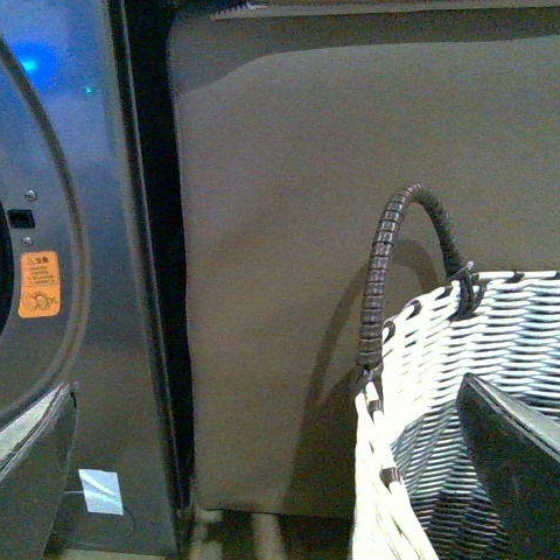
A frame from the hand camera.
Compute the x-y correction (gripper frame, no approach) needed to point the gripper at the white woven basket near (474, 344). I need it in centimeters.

19.1 cm right, 15.0 cm down

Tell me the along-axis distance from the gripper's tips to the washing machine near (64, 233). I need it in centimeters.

Approx. 25.0 cm

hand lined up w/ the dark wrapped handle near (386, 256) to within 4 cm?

No

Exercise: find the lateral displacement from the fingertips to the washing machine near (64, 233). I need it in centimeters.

12.5 cm left

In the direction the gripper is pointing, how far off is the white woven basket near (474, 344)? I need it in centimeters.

Approx. 21.3 cm

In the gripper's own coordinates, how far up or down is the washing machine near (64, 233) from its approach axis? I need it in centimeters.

7.3 cm down

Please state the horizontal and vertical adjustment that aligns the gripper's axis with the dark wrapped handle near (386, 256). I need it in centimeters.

7.8 cm right, 3.5 cm down

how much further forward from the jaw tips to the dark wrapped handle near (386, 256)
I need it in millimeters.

Approx. 136 mm

